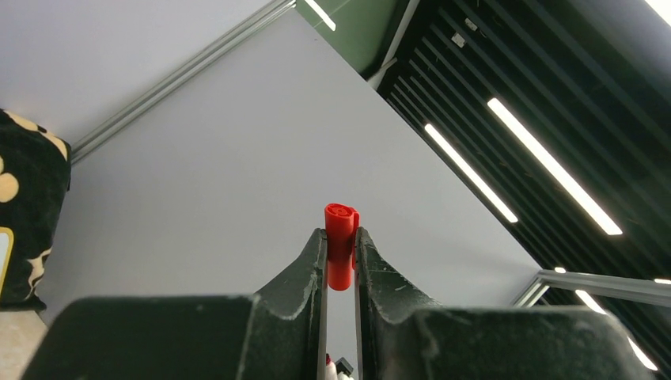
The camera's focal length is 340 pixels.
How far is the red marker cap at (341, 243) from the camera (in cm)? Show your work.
Actual size ~ 3.6 cm
Endpoints: (341, 205), (341, 290)
Size in pixels = 290 - 205 = 85 px
Distance from the camera = focal length * actual size / size in pixels = 340 * 3.6 / 85 = 14.4 cm
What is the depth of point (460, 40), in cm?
229.3
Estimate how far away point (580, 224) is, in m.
2.526
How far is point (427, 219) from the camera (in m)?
0.898
